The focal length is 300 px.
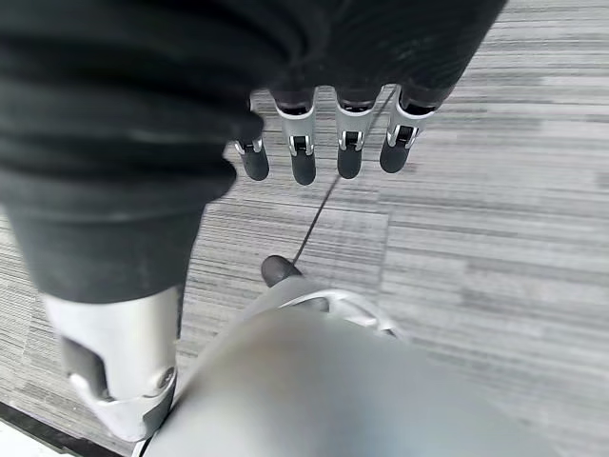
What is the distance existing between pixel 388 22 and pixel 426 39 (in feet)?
0.042

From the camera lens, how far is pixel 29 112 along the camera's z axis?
43 millimetres

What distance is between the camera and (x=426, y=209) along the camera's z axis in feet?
1.846

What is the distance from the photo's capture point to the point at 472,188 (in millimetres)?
548

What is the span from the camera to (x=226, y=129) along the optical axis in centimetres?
5.9

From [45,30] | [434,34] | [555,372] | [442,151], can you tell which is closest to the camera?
[45,30]

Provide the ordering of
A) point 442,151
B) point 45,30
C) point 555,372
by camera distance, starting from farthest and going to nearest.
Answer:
point 442,151 → point 555,372 → point 45,30

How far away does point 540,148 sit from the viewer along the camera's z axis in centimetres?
53.3

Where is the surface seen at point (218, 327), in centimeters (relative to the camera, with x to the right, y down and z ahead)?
(-15.4, 17.9, 64.0)

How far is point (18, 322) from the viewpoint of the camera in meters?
0.804

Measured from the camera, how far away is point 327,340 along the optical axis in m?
0.089

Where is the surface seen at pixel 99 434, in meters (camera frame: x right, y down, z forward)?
(-0.423, 0.424, 0.661)

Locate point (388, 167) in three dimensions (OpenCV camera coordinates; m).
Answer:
(0.063, -0.049, 0.192)

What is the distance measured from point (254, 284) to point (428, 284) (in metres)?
0.340

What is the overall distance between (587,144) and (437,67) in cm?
65.7

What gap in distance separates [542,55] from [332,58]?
75.4 centimetres

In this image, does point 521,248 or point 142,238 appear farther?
point 521,248

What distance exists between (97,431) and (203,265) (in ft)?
1.425

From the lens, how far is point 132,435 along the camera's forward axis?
9.3cm

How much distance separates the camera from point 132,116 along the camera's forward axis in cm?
4.6

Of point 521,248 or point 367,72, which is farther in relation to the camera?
point 521,248

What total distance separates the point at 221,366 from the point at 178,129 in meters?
0.085

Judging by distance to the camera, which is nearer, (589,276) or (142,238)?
(142,238)
